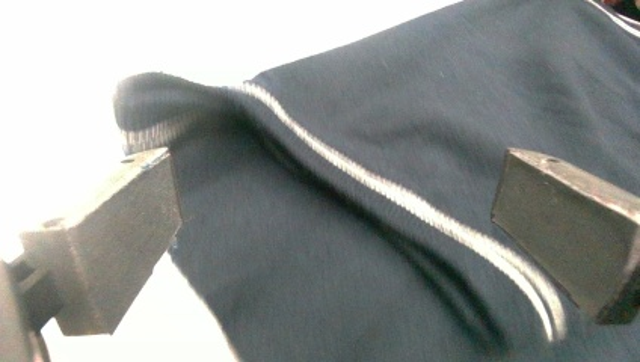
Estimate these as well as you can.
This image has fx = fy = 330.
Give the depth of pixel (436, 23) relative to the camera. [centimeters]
About 30.9 centimeters.

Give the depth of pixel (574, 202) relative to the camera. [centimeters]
About 6.5 centimeters.

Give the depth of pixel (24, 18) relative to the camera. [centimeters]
About 21.8 centimeters.

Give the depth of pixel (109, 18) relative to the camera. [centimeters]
About 23.5 centimeters.

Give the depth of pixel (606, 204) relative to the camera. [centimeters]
About 5.9 centimeters.

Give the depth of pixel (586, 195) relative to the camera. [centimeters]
About 6.3 centimeters.

